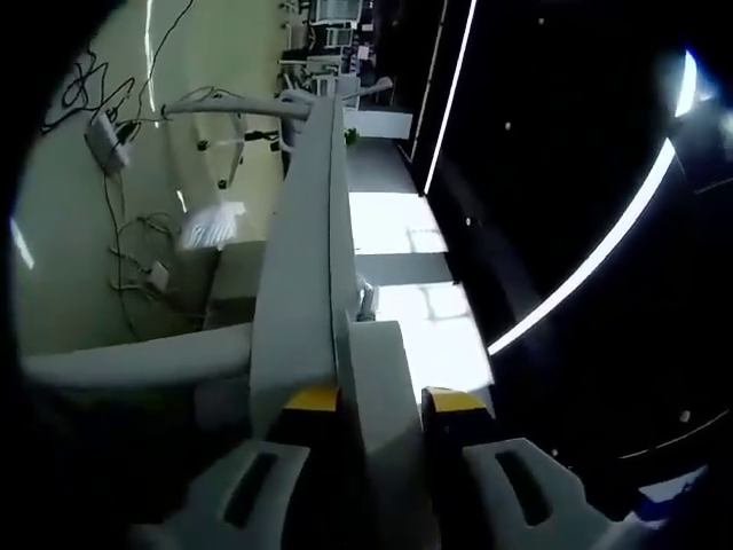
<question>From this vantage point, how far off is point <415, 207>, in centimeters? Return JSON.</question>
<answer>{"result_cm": 486}</answer>
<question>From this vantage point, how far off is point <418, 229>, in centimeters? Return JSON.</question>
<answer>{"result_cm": 451}</answer>
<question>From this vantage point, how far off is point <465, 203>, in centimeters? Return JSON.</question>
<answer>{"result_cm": 365}</answer>
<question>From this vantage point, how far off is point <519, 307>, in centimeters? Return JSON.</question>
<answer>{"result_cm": 261}</answer>
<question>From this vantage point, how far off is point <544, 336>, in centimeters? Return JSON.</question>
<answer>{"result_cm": 224}</answer>
